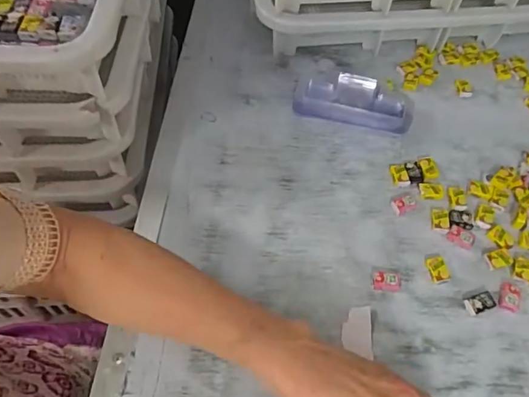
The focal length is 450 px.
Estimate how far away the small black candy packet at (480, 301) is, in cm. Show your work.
Edges: (465, 308), (493, 296)
Actual span ≈ 2.9 cm
Span in the image = √((493 - 465)² + (308 - 296)²) = 30 px
Distance = focal length · actual span / span in the image = 450 · 2.9 / 30 = 43.5 cm
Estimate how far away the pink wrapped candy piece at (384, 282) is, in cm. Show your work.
Edges: (371, 281), (401, 281)
Actual span ≈ 2.8 cm
Span in the image = 401 - 371 = 30 px
Distance = focal length · actual span / span in the image = 450 · 2.8 / 30 = 42.0 cm
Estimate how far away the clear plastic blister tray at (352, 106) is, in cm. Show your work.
Edges: (295, 88), (412, 111)
Actual span ≈ 14.7 cm
Span in the image = √((412 - 295)² + (111 - 88)²) = 119 px
Distance = focal length · actual span / span in the image = 450 · 14.7 / 119 = 55.6 cm
